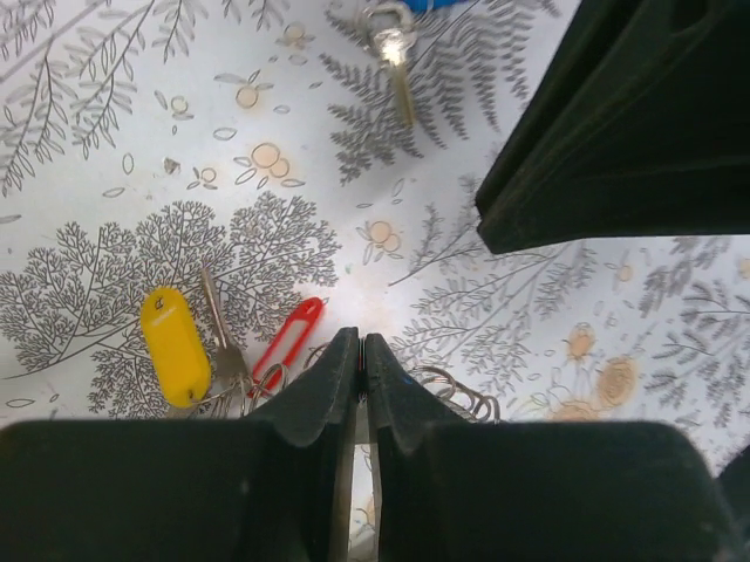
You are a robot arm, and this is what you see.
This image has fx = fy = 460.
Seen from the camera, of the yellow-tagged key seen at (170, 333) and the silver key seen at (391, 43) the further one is the silver key.
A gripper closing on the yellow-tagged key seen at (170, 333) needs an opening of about 2.0 centimeters.
